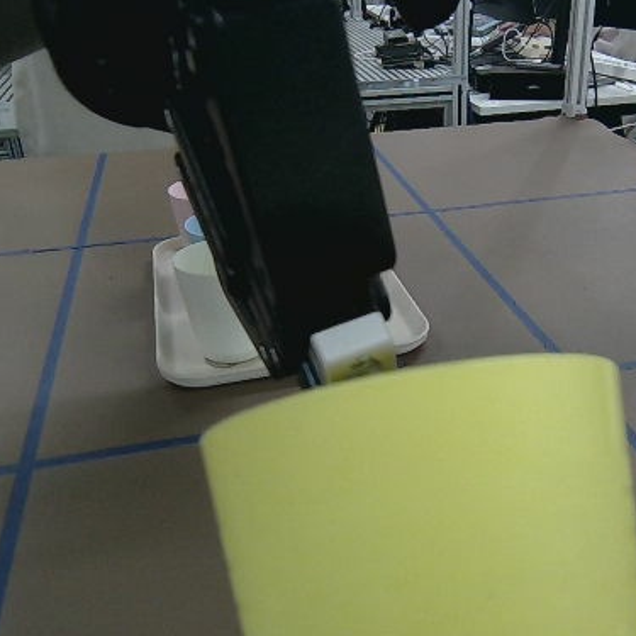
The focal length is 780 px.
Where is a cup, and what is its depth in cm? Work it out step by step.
Pixel: (221, 334)
Opposite edges: (182, 248), (234, 364)
Size in pixels = √((234 - 182)² + (364 - 248)²) = 127 px
True size ≈ 10.0 cm
Distance from the camera = focal length × true size / size in pixels = 780 × 10.0 / 127 = 61.4 cm
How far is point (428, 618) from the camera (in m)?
0.127
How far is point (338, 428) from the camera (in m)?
0.126
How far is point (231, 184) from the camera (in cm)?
19.8
